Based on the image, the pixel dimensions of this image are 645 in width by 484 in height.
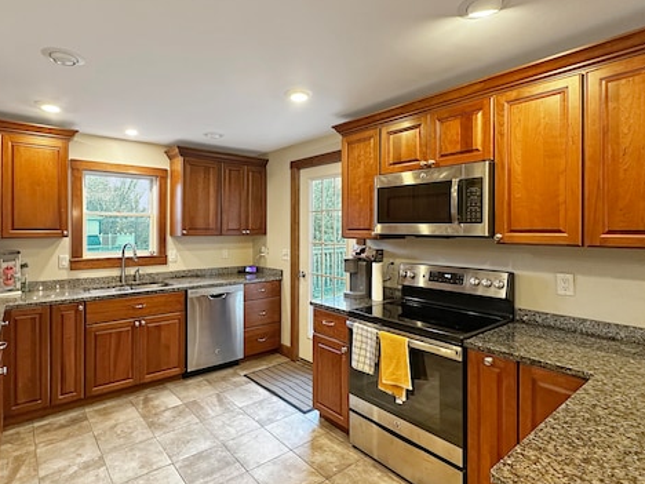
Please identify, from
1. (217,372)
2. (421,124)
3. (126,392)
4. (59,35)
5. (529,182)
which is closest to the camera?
(59,35)

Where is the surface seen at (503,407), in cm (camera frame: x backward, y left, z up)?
(-191, -84, -78)

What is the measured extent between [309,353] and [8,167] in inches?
130

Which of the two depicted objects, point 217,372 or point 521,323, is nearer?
point 521,323

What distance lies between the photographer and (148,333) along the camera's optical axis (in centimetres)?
324

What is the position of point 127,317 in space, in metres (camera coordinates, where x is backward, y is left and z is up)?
(-3.11, 1.73, -0.67)

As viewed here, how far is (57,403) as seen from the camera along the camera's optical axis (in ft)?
9.02

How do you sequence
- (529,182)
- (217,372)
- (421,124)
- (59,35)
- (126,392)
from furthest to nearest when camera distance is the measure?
(217,372) → (126,392) → (421,124) → (529,182) → (59,35)

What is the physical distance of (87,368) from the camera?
2.90m

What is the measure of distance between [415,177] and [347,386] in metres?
1.49

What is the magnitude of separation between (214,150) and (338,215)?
1605mm

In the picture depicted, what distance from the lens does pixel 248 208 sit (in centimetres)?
437

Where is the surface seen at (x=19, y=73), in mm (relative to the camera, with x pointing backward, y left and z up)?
(-2028, 1835, 1021)

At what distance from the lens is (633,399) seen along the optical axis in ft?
4.60

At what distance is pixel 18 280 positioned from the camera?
2871mm

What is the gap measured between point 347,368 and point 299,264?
5.59 feet

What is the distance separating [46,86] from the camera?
2.23 m

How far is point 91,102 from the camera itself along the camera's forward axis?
8.39 feet

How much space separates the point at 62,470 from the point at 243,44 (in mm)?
2698

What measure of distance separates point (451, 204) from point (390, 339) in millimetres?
881

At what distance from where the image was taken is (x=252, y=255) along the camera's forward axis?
4.75 m

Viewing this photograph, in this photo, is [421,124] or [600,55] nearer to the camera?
[600,55]
